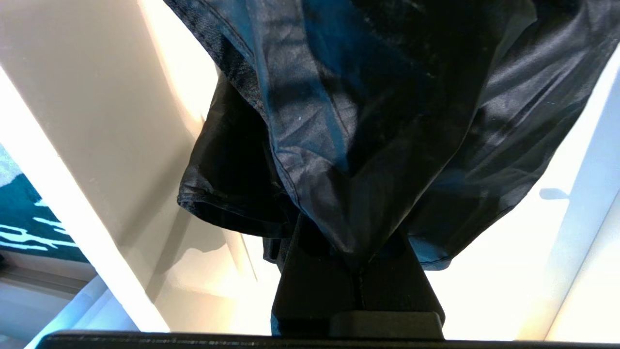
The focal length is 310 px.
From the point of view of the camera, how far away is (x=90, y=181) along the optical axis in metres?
0.093

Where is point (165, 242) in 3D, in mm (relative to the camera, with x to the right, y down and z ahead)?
(-58, 26, 125)

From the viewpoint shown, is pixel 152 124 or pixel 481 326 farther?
pixel 481 326

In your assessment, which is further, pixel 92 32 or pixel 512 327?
pixel 512 327

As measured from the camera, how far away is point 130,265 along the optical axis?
0.351 feet

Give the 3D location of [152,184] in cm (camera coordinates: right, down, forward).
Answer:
(-5.9, 0.3, 11.6)

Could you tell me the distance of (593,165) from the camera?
15.8 cm

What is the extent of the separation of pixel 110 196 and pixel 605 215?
0.778ft

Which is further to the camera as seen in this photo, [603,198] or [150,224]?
[603,198]

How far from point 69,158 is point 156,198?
1.41 inches

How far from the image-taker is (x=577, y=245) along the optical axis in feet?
0.609

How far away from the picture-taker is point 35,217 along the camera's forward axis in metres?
0.959

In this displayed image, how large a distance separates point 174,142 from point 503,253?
0.211 metres

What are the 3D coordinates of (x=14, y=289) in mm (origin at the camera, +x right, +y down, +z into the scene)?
(-1080, 414, 1141)

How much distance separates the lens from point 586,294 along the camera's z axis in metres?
0.185

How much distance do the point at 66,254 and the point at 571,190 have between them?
1.334 m

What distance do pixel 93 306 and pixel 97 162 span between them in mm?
1123

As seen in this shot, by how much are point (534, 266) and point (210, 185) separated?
215mm

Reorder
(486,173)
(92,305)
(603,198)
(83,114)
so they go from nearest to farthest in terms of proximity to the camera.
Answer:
(83,114) < (486,173) < (603,198) < (92,305)

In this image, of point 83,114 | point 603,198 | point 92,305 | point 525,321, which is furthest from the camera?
point 92,305

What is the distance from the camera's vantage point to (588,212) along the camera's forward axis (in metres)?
0.172

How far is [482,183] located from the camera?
11.3 centimetres

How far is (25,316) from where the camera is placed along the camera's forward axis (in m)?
1.088
